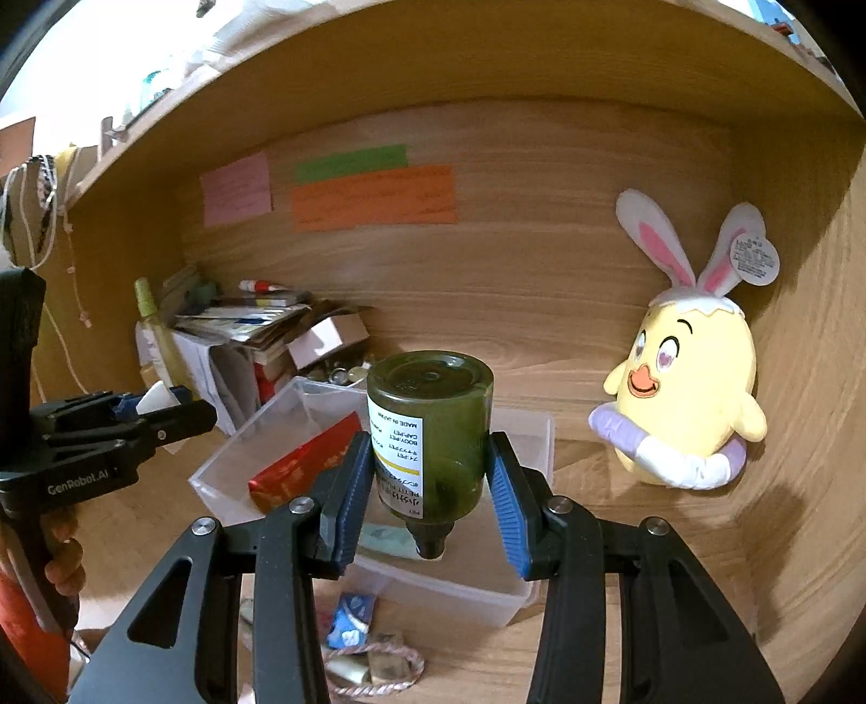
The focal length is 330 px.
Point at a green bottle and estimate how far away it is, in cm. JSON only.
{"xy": [431, 402], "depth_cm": 9.0}
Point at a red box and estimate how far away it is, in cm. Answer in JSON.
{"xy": [290, 477], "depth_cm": 24.4}
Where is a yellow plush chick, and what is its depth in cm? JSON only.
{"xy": [683, 409], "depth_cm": 19.7}
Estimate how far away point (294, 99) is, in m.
0.215
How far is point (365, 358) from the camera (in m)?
0.392
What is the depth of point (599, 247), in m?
0.296
